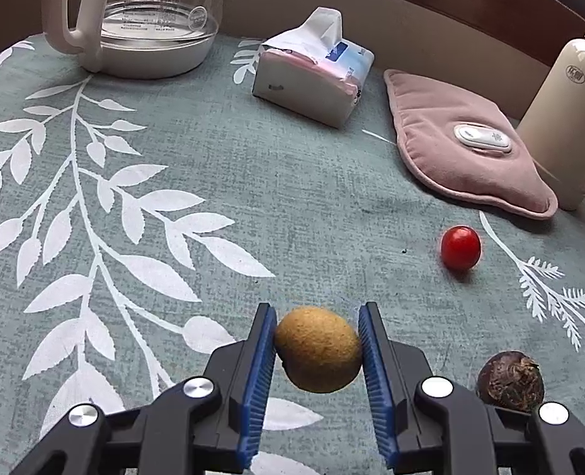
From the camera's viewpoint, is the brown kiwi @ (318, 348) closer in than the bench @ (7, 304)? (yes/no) Yes.
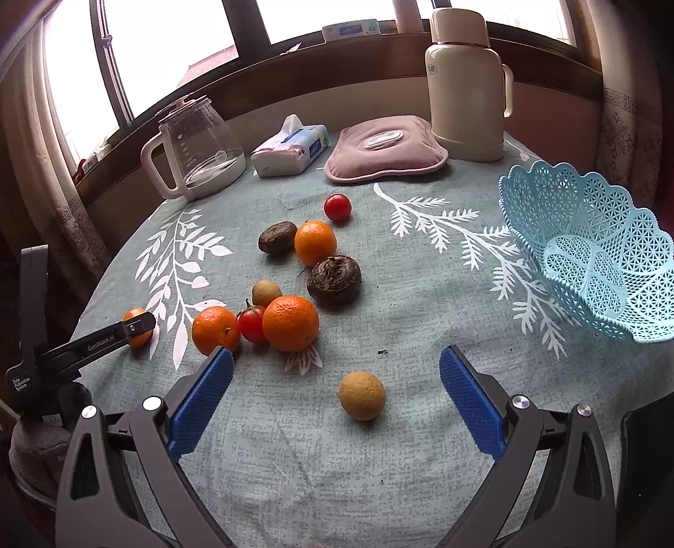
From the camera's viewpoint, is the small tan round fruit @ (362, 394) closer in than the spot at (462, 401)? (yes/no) No.
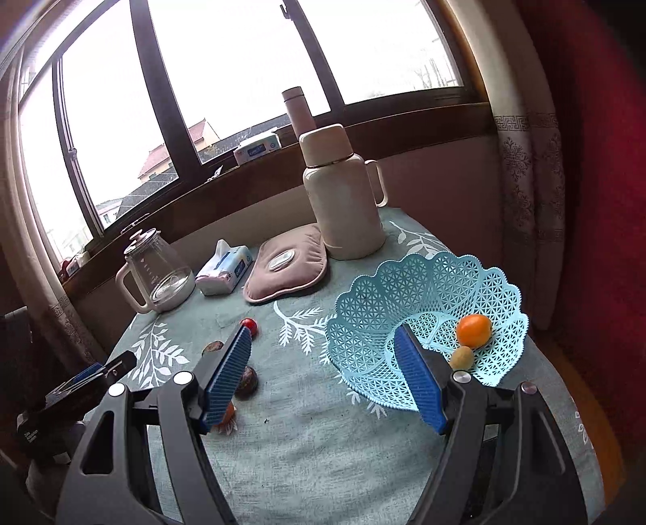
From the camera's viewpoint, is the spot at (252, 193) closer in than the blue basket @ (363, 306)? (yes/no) No.
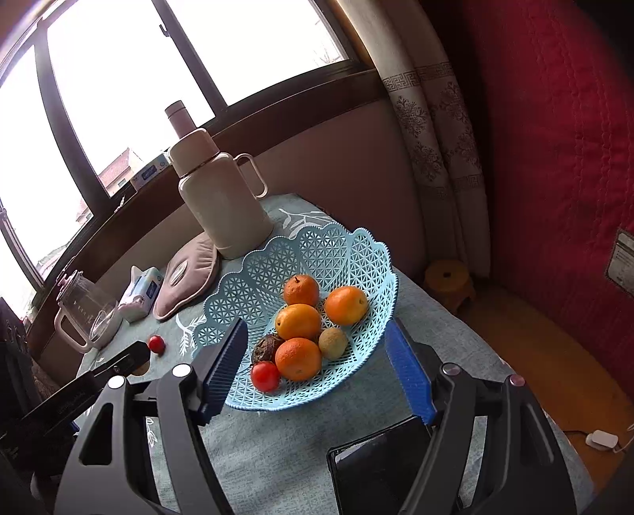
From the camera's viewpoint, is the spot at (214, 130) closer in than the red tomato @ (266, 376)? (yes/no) No.
